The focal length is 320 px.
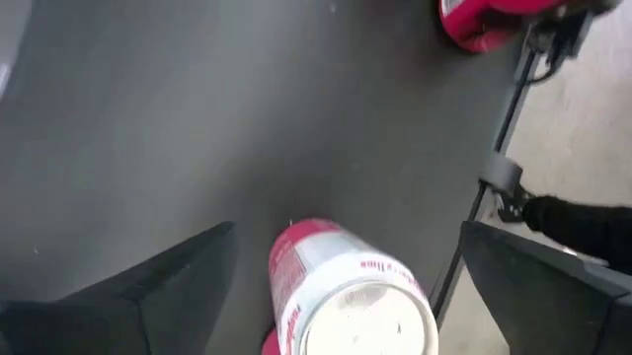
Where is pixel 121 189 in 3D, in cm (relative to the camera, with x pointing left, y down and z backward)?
(12.9, 0.6, -20.9)

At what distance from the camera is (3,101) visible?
192mm

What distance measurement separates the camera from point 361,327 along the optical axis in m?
0.123

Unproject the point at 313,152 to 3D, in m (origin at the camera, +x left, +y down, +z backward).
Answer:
(0.004, -0.021, -0.235)

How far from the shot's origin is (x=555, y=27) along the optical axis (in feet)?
0.748

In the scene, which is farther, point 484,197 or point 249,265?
point 484,197

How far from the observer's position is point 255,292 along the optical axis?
0.231 meters

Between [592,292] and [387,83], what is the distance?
207 millimetres

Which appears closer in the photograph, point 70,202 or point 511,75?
point 70,202

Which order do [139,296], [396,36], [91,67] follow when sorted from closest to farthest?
[139,296] → [91,67] → [396,36]

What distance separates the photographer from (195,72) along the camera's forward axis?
8.43 inches

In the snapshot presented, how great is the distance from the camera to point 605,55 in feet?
4.306

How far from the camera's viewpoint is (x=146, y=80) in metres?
0.208

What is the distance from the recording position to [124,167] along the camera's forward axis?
0.208 m

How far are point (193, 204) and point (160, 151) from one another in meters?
0.041

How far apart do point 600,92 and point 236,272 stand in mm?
1703

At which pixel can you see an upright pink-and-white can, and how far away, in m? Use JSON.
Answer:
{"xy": [331, 290], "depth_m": 0.123}

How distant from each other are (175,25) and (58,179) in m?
0.124
